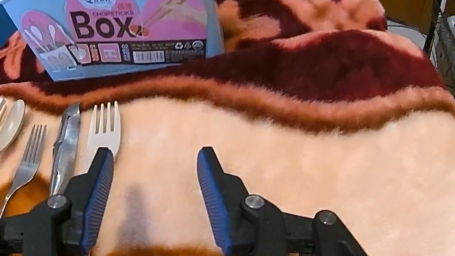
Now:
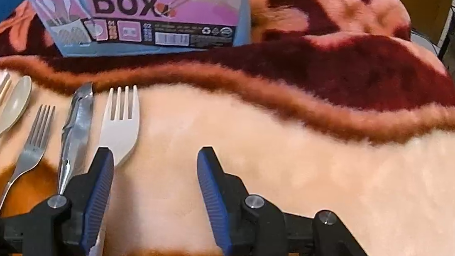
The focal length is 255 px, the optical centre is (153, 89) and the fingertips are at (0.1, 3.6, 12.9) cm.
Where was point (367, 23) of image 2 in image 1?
[339, 20]
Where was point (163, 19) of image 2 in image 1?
[138, 39]
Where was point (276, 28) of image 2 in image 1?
[249, 36]
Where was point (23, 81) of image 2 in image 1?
[17, 105]
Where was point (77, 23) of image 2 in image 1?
[63, 49]
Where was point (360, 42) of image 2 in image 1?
[329, 39]
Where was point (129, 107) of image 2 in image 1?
[111, 120]
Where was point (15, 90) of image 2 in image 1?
[10, 114]
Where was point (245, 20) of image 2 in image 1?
[215, 32]
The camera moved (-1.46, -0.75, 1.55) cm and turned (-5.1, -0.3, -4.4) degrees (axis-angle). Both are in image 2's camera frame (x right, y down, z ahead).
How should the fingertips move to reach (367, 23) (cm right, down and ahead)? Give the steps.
In image 1: (339, 20)
Lens distortion: too large to triangulate
Estimated depth ≈ 17.1 cm
Right of the camera ≈ 20.2 cm
Down from the camera ≈ -6.2 cm
From the fingertips = (right, down, depth) - fingertips = (20.2, -6.2, 17.1) - (0.1, 3.6, 12.9) = (20.1, -9.8, 4.2) cm
If I closed now, would that point be between the fingertips? no
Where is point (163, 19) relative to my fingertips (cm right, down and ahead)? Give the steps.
In image 1: (138, 39)
Lens distortion: small
With the camera's turn undone = (138, 39) rotated by (5.1, 0.3, 4.4) degrees = (144, 14)
Disparity in x = 144 - 163 = -19 px
Pixels from centre = 144 - 153 = -9 px
Depth = (focal length × move right - pixels from centre × move ahead) / disparity = (255 × (-1.46) - (-9) × 1.55) / (-19) = (-372.3 - (-13.95)) / (-19) = -358.35 / (-19) = 18.9 cm
Right of the camera = (x - centre x) × depth / focal length = (163 - 153) × 18.9 / 255 = 0.7 cm
Down from the camera = (y - centre y) × depth / focal length = (19 - 89) × 18.9 / 255 = -5.2 cm
From the fingertips = (right, down, depth) - fingertips = (0.7, -5.2, 18.9) - (0.1, 3.6, 12.9) = (0.6, -8.8, 6.0) cm
If I closed now, would that point be between the fingertips? no
